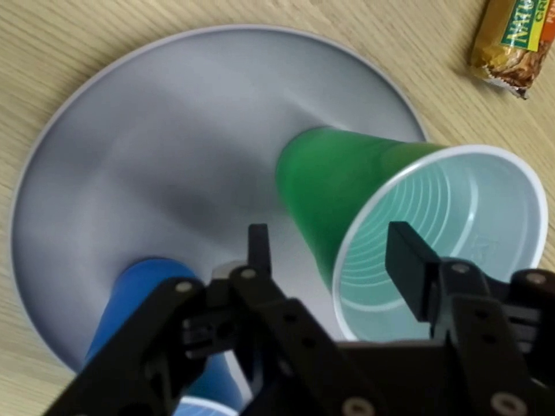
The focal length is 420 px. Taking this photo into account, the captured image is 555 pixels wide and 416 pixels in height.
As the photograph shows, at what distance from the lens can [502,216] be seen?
7.38 inches

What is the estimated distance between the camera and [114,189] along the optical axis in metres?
0.234

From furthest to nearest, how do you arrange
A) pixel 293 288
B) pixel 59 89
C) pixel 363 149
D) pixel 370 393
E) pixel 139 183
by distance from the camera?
pixel 293 288, pixel 139 183, pixel 59 89, pixel 363 149, pixel 370 393

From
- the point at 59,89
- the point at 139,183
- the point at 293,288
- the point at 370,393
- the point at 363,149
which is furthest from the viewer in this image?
the point at 293,288

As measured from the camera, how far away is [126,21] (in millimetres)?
206

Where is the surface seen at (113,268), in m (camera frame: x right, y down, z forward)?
(-0.101, 0.037, 0.254)

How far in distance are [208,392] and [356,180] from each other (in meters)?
0.098

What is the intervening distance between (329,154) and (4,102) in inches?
6.46

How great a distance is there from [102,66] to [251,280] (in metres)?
0.155

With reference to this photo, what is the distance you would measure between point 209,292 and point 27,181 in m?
0.146

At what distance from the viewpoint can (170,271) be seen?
0.248 metres

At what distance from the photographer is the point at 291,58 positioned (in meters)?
0.228

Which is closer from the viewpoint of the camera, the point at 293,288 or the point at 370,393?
the point at 370,393

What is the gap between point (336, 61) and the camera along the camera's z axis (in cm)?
23.3

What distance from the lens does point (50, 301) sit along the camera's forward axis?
24.5 cm

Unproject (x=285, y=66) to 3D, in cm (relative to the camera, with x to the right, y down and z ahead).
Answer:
(0.4, -7.8, 23.1)

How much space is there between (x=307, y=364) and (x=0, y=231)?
220mm

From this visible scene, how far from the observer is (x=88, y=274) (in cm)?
25.1

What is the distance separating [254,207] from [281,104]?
65 mm

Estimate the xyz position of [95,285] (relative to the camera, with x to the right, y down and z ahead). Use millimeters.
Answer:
(-112, 48, 255)

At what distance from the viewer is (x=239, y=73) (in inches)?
8.91

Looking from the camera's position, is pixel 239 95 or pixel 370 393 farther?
pixel 239 95

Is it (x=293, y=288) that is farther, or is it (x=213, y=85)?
(x=293, y=288)
